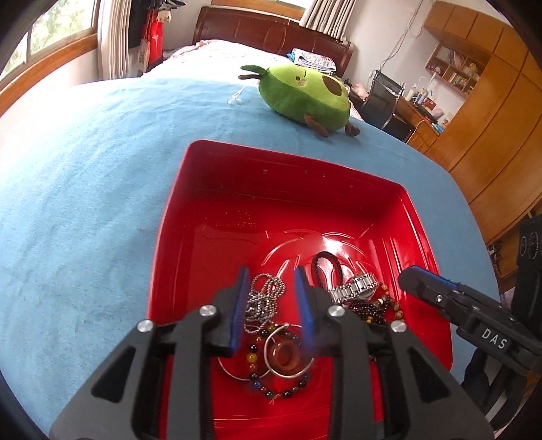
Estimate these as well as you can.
Prompt: How far from point (366, 95) is point (362, 89) (m)?
Response: 0.124 metres

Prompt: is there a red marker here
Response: no

Prompt: If I'm looking through this camera, how far away is the red tray at (285, 176) (m)? Answer "absent" if you can't see it.
Response: 0.205 metres

Prompt: Work out whether the black chair or point (200, 189) is the more distant one. Answer "absent" if you can't see it.
Response: the black chair

Prompt: Where in the image can you see a green avocado plush? Answer "absent" if you can't see it.
Response: (305, 98)

